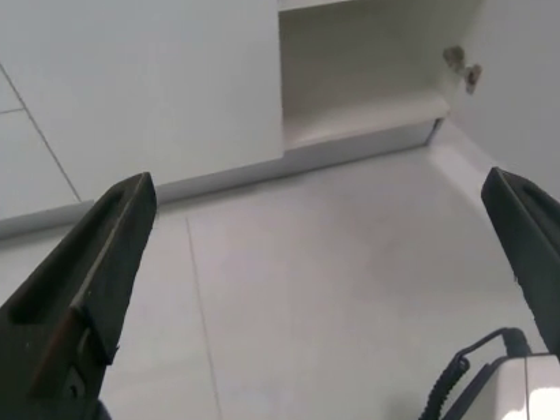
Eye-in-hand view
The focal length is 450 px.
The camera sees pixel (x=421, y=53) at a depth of 95.3 cm.
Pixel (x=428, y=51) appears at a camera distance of 93.0 cm.
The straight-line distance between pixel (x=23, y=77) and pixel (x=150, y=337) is 44.9 cm.
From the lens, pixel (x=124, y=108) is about 69.4 cm away.
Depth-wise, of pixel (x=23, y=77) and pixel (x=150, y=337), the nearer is pixel (x=23, y=77).
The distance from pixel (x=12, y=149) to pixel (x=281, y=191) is 49.9 cm.
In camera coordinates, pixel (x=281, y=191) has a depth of 96.1 cm.
